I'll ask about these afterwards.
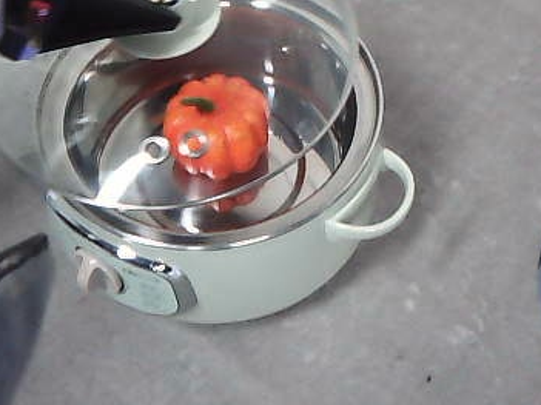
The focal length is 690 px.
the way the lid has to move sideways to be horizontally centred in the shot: right.
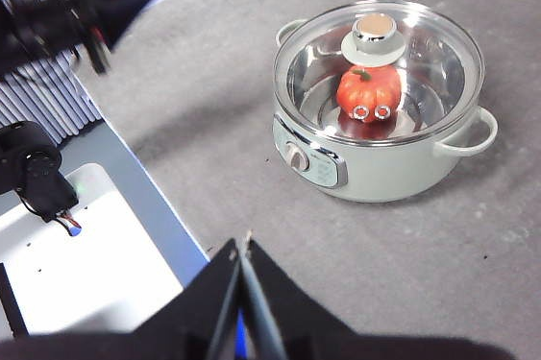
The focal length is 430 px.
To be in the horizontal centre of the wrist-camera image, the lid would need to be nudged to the left.
